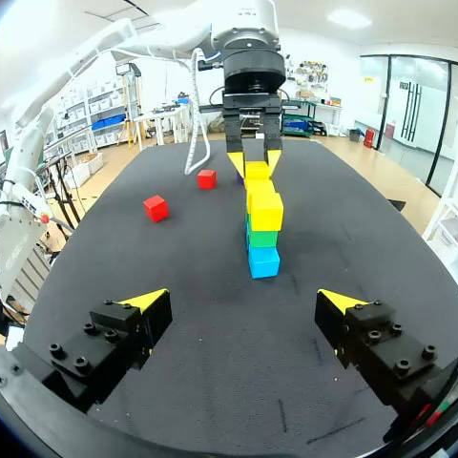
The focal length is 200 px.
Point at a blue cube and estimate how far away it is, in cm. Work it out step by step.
Pixel: (264, 260)
Edge pixels: (249, 262), (279, 262)
Span in pixels = 279 - 249 = 30 px
Real span ≈ 3.3 cm
Distance from the camera = focal length * real span / span in pixels = 200 * 3.3 / 30 = 22.0 cm
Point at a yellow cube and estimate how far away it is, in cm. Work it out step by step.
Pixel: (266, 205)
Edge pixels: (266, 193), (266, 230)
Span in pixels = 230 - 193 = 37 px
Real span ≈ 3.9 cm
Distance from the camera = focal length * real span / span in pixels = 200 * 3.9 / 37 = 21.1 cm
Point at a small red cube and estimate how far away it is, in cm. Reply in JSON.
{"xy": [207, 176], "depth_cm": 38.4}
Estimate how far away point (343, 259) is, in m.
0.257
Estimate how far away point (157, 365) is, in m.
0.139
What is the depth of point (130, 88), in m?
2.906
